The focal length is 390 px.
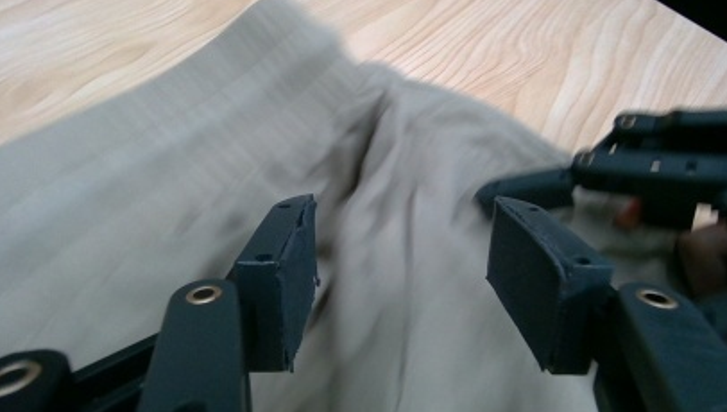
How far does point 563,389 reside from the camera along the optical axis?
14.6 cm

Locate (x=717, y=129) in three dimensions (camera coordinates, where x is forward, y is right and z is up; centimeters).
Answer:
(13.9, 12.8, 2.8)

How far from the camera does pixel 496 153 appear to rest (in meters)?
0.208

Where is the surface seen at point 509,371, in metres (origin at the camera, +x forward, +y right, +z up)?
(0.149, 0.056, -0.064)

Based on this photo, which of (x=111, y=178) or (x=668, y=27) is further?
(x=668, y=27)

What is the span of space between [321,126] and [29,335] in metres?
0.140

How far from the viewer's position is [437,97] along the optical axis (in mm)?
221

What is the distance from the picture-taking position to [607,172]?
0.497ft

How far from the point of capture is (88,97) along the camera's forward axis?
0.182 meters

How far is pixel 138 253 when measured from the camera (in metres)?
0.151

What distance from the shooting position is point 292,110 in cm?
20.0

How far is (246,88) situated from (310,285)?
0.142m

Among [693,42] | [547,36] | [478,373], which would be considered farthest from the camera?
[693,42]

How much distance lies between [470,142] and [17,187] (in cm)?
20.4

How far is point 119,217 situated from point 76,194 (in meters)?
0.021

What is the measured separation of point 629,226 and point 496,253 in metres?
0.129

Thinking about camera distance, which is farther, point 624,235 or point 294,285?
point 624,235

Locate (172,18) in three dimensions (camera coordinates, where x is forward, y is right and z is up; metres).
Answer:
(0.217, -0.107, 0.105)

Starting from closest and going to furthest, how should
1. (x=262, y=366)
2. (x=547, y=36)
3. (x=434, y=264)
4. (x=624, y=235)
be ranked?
(x=262, y=366)
(x=434, y=264)
(x=624, y=235)
(x=547, y=36)

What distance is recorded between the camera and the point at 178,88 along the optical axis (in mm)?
194

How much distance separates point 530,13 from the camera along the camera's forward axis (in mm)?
290

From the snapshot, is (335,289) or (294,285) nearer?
(294,285)

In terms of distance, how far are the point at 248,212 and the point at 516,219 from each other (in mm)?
117
